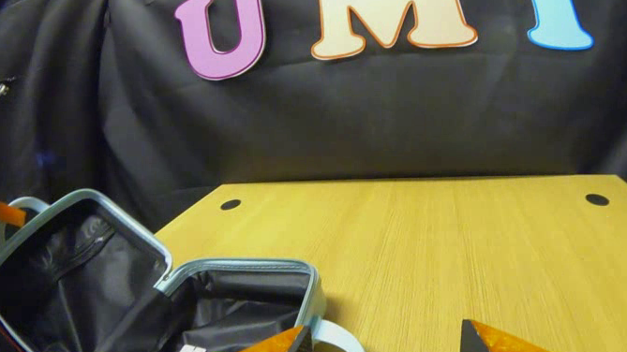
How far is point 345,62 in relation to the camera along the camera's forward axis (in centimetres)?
62.1

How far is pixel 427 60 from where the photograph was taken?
0.57 meters

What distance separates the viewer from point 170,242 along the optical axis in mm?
633

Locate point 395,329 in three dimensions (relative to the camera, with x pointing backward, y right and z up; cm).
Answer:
(-30.0, 8.8, -20.4)

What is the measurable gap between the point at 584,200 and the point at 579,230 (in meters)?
0.14

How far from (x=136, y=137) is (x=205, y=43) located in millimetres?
408

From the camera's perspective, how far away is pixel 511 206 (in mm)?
496

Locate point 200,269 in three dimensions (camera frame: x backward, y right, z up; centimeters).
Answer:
(-39.9, -17.2, -14.6)

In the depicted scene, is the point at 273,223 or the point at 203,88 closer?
the point at 273,223

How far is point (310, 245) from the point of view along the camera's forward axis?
510 millimetres

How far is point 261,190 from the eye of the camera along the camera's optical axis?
805 millimetres

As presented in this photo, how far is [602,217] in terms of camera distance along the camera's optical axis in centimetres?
37.3

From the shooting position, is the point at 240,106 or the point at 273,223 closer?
the point at 273,223

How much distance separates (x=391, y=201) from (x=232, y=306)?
392 mm

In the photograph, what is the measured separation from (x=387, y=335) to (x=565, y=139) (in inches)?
25.80

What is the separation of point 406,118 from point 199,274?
1.770 feet

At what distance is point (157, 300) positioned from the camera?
0.33 metres

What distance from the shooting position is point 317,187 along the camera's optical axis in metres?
0.75

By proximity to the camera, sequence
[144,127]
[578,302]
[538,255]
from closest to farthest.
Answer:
[578,302] < [538,255] < [144,127]

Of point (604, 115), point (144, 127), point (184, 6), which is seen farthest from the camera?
point (144, 127)

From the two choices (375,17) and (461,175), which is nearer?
(375,17)

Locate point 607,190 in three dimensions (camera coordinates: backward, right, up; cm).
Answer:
(-45.4, 68.2, -1.9)

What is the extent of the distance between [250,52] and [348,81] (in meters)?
0.25
